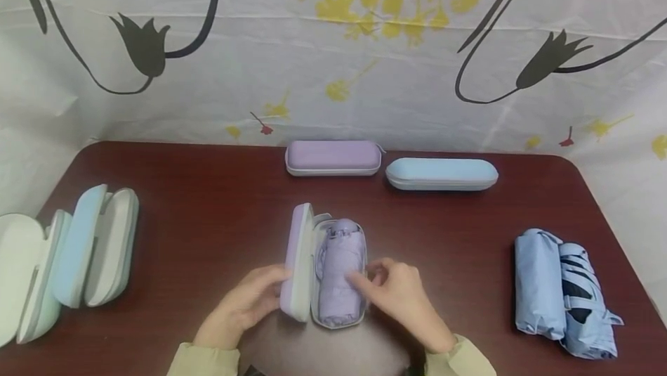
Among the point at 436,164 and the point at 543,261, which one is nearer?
the point at 543,261

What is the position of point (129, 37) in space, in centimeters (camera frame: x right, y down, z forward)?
(-27.9, -22.9, 45.9)

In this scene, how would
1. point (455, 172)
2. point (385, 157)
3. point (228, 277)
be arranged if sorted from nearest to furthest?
point (228, 277), point (455, 172), point (385, 157)

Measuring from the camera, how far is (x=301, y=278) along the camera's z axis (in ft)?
1.63

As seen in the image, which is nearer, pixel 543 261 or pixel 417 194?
pixel 543 261

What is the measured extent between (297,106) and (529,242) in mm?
457

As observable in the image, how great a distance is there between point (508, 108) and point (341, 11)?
353 millimetres

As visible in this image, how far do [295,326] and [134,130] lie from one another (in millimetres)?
499

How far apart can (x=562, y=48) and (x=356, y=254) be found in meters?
0.45

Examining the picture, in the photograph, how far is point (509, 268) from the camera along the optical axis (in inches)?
21.47

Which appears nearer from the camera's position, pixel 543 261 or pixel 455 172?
pixel 543 261

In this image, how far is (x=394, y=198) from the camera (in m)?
0.62

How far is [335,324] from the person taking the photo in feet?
1.51

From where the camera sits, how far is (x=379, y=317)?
0.49 m

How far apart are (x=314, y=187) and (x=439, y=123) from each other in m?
0.27

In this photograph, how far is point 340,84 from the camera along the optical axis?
54.3 centimetres

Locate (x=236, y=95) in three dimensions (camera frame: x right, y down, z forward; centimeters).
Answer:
(-16.2, -17.3, 56.2)

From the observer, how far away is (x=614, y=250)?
0.57m

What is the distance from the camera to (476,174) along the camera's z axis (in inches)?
23.52

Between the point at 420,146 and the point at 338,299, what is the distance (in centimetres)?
38.9

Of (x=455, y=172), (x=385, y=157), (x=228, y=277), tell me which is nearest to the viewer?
(x=228, y=277)

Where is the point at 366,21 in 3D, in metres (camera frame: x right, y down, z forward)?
(0.045, -0.252, 0.450)

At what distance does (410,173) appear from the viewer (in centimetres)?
59.1
